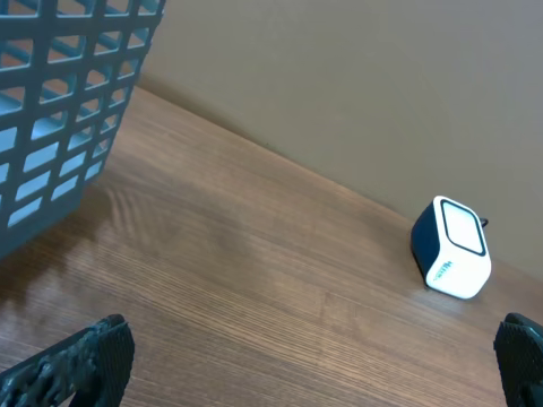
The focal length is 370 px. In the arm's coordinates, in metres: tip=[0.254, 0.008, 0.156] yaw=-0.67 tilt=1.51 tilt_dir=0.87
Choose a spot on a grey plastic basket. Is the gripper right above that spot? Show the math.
Grey plastic basket: at (80, 57)
Spot straight below the gripper: below the picture
Gap right in the picture ≈ -0.134 m
Gap up in the picture ≈ 0.142 m
Picture right, in the arm's axes = (cos(yaw), sin(yaw)) = (cos(-0.67), sin(-0.67)) = (0.784, -0.621)
Picture up, in the arm's axes = (-sin(yaw), cos(yaw)) = (0.621, 0.784)
Move = gap right × picture right + gap up × picture up = -0.134 × (0.784, -0.621) + 0.142 × (0.621, 0.784) = (-0.017, 0.195) m
Target = tip + move = (0.254, 0.008) + (-0.017, 0.195) = (0.237, 0.203) m
Distance to move = √((-0.017)² + 0.195²) = 0.196 m
Lined up (within 0.02 m)? 0.196 ≥ 0.02, so no
